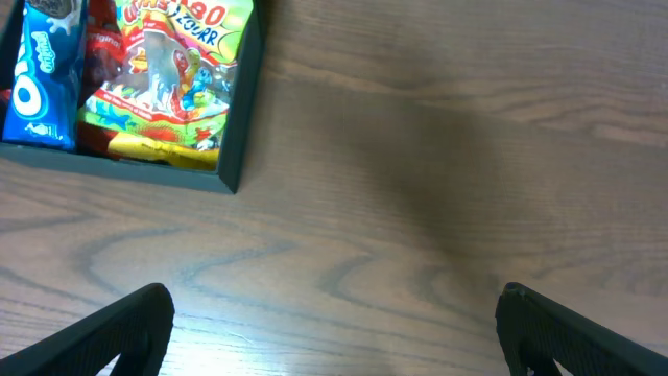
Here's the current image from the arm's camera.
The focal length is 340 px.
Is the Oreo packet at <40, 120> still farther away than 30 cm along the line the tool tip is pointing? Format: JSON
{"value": false}
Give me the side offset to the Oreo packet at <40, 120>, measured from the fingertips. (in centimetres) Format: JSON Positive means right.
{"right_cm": -22.8}
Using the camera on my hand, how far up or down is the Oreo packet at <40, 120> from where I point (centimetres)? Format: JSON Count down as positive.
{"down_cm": -0.9}
